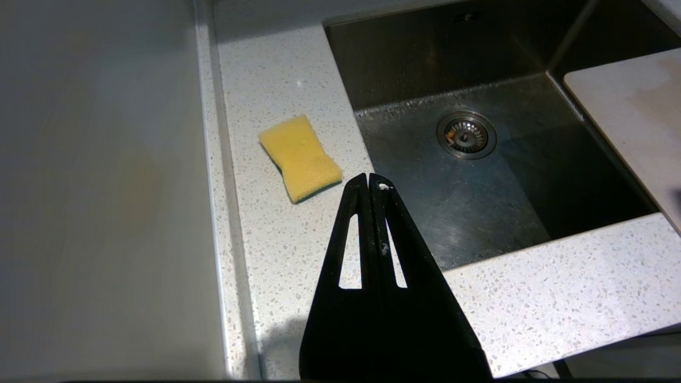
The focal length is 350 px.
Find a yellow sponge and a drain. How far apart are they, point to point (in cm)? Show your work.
Yellow sponge: pixel (310, 171), depth: about 35.3 cm
Drain: pixel (466, 133), depth: about 65.7 cm
Difference in the image plane: about 28.3 cm
Depth difference = 65.7 - 35.3 = 30.4 cm
Total distance = sqrt(difference in the image plane^2 + depth difference^2) = sqrt(28.3^2 + 30.4^2) = 41.5 cm
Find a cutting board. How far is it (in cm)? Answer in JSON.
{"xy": [625, 91], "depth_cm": 41.2}
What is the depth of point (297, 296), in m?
0.31
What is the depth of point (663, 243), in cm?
32.8
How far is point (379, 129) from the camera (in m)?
0.66
